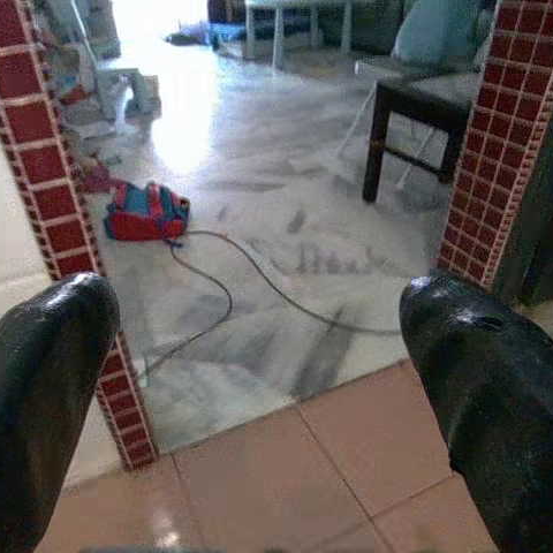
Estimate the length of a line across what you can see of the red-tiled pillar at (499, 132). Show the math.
True size ≈ 15.2 cm
Edge pixels: (468, 123), (541, 145)
Size in pixels = √((541 − 468)² + (145 − 123)²) = 76 px
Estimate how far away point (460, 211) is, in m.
1.069
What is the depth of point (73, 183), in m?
0.591
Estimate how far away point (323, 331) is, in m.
1.131
